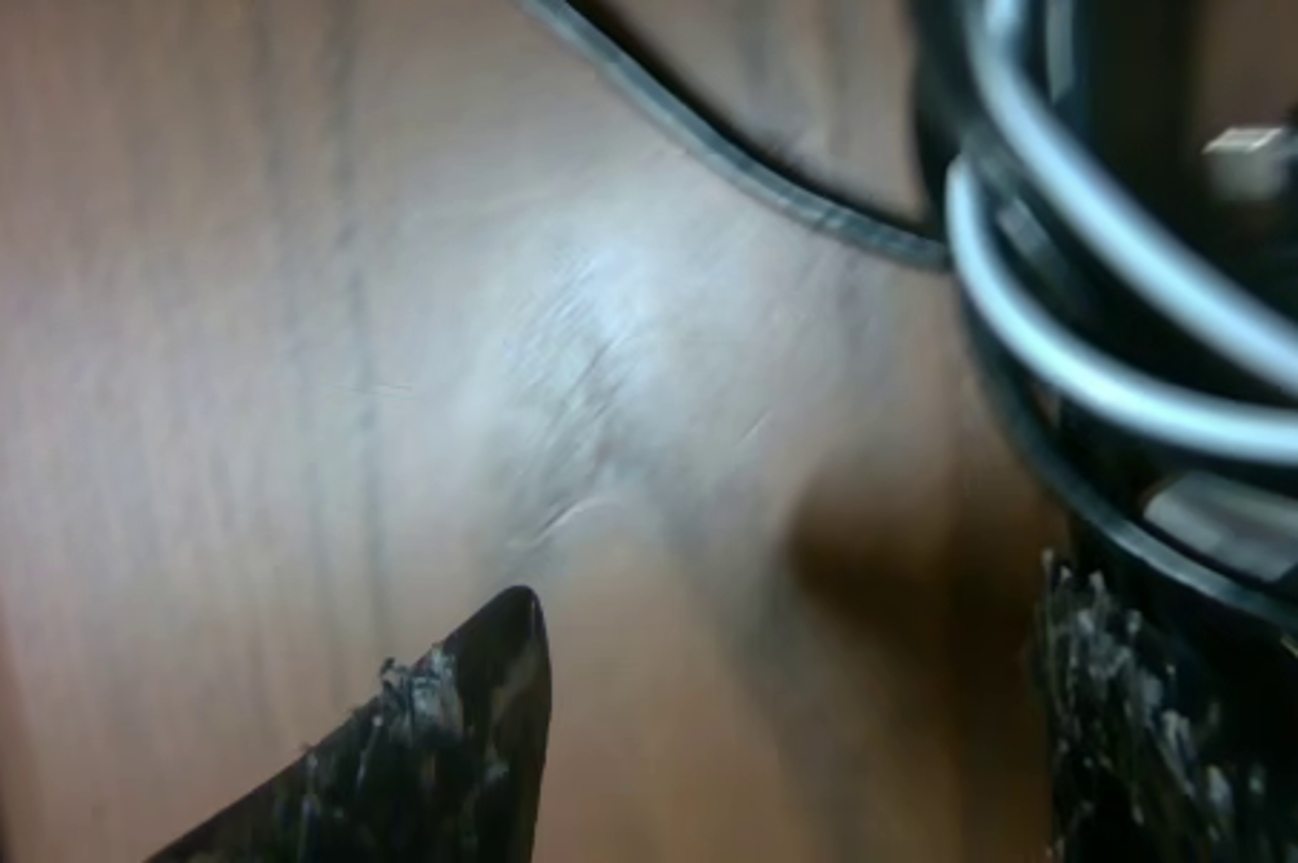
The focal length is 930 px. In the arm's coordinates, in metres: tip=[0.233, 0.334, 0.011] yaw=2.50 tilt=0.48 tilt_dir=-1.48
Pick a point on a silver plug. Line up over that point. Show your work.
Silver plug: at (1265, 550)
Where the gripper would land: (831, 608)
Offset right in the picture ~ 0.048 m
Offset up in the picture ~ 0.015 m
Picture right, in the arm's axes = (cos(yaw), sin(yaw)) = (cos(2.50), sin(2.50)) = (-0.801, 0.598)
Picture up, in the arm's axes = (-sin(yaw), cos(yaw)) = (-0.598, -0.801)
Move = offset right * picture right + offset up * picture up = 0.048 * (-0.801, 0.598) + 0.015 * (-0.598, -0.801) = (-0.047, 0.017) m
Target = tip + move = (0.233, 0.334) + (-0.047, 0.017) = (0.186, 0.351) m
Length of the move = sqrt((-0.047)**2 + 0.017**2) = 0.050 m
Lined up already (within 0.02 m)? 0.050 >= 0.02, so no
